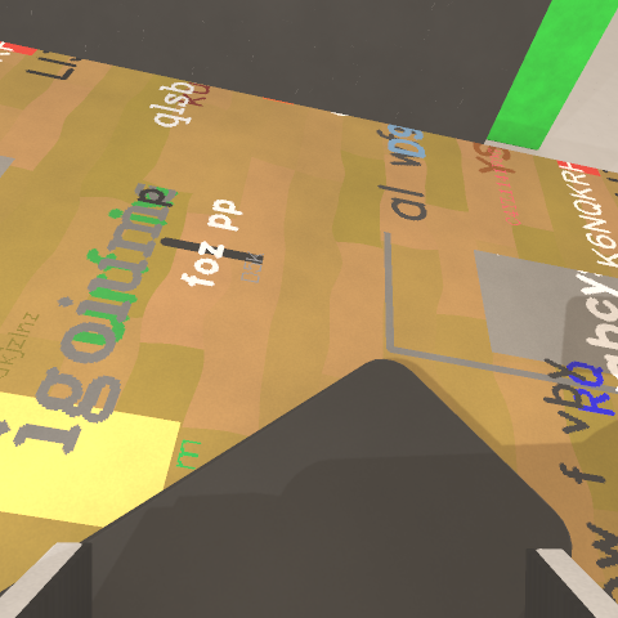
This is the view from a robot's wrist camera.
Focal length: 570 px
Query: Which is closer to your fingertips, the spot at pixel [438, 422] or the spot at pixel [339, 520]?
Result: The spot at pixel [339, 520].
Query: Say how the jaws should travel, in their own frame, to arrive at the phone.
Result: Right by 7 millimeters, up by 3 millimeters, forward by 31 millimeters.
